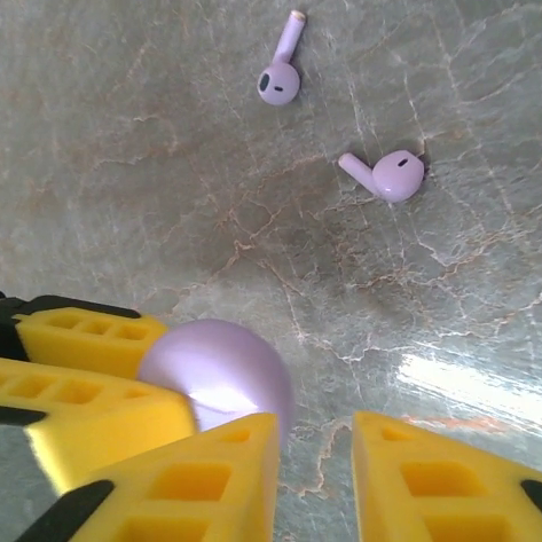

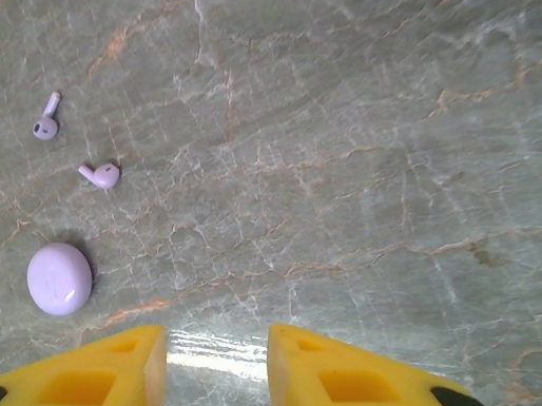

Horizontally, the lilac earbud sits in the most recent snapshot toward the left.
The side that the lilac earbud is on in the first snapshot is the right.
